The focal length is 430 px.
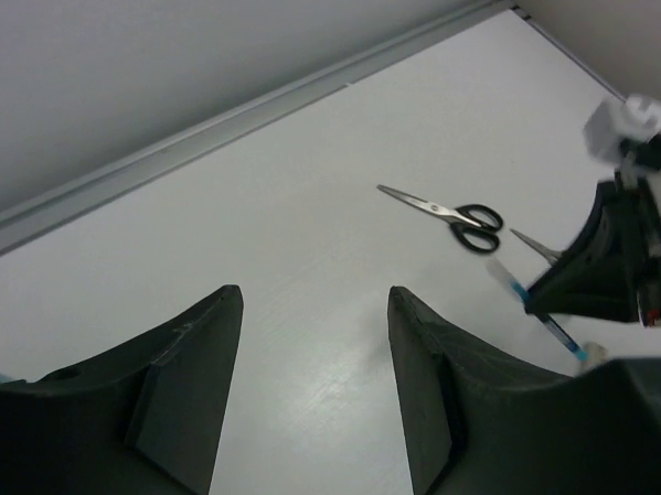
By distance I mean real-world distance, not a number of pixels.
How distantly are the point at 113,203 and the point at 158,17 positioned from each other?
0.188m

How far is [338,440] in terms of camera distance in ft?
1.255

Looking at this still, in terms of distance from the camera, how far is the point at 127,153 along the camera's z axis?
0.504 m

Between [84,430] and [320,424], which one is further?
[320,424]

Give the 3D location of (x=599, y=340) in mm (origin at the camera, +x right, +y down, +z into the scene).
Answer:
(302, 104, 479)

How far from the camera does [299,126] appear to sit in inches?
20.85

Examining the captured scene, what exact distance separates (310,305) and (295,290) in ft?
0.073

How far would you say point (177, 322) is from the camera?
0.354 ft

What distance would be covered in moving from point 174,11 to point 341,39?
0.866 ft

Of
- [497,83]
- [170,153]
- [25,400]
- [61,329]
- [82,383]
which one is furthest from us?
[497,83]

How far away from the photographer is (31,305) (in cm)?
38.1

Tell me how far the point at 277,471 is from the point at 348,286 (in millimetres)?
184

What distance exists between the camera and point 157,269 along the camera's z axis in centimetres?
41.8

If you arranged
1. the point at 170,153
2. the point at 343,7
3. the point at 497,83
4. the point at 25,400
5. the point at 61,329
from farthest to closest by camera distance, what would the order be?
the point at 497,83 > the point at 343,7 > the point at 170,153 > the point at 61,329 > the point at 25,400

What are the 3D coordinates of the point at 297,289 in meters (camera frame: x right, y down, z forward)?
(-0.034, 0.042, 0.437)

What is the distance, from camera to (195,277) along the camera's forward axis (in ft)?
1.385

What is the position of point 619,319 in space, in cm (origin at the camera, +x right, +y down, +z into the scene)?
(22.1, 5.5, 32.7)

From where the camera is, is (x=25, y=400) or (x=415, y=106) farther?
(x=415, y=106)

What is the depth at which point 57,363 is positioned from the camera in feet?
1.199

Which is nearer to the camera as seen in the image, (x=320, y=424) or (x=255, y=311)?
(x=320, y=424)

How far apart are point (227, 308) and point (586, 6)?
0.830 m

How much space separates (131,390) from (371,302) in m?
0.386

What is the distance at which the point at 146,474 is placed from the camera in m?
0.075
